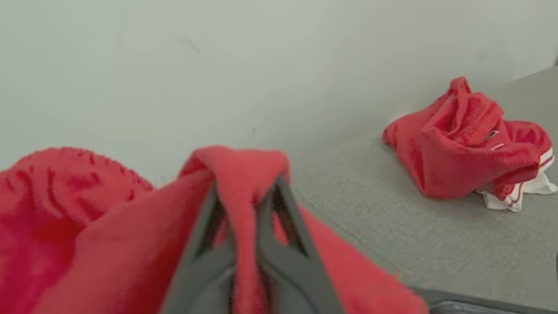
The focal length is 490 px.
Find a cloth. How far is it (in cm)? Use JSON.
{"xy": [469, 151], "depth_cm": 49.3}
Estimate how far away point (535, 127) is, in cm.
56.0
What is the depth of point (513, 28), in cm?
132.0
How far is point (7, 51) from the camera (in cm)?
56.9
